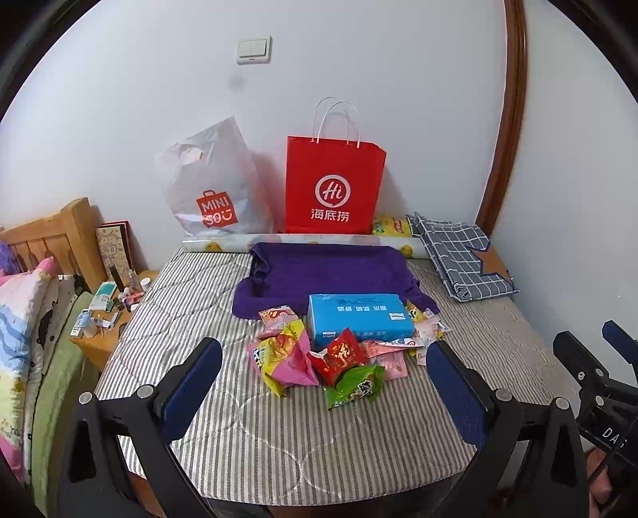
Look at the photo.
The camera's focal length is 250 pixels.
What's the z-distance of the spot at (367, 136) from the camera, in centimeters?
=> 59.6 centimeters
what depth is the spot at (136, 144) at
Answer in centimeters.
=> 50.5 centimeters
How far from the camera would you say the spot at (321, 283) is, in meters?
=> 0.509 meters
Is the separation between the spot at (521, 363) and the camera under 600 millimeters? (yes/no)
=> yes
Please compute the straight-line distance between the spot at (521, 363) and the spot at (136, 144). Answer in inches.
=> 44.5 inches
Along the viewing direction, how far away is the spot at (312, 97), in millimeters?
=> 520 millimeters
